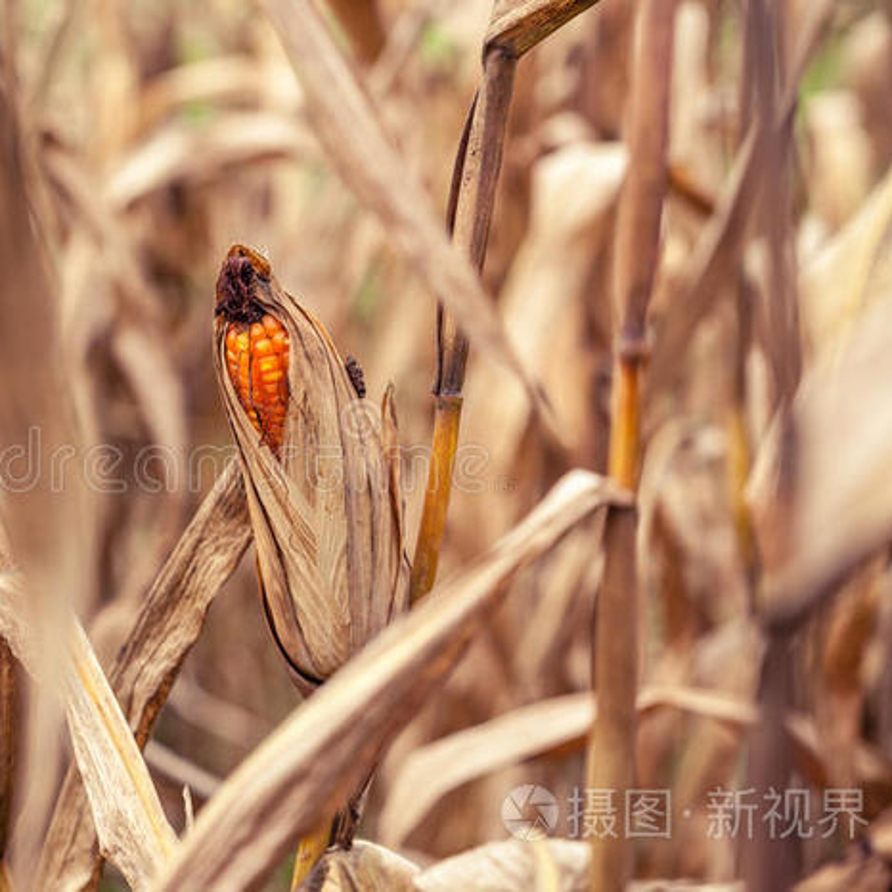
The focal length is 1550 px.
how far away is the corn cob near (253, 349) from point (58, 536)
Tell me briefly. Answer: Just about 22.1 centimetres.
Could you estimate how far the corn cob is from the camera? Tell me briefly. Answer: About 71.3 centimetres.
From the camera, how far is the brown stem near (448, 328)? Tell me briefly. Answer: Roughly 71.5 centimetres.
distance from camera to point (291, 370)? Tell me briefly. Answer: Point (291, 370) sits about 70.8 centimetres away.
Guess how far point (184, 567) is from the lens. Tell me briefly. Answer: Maybe 76.9 centimetres.
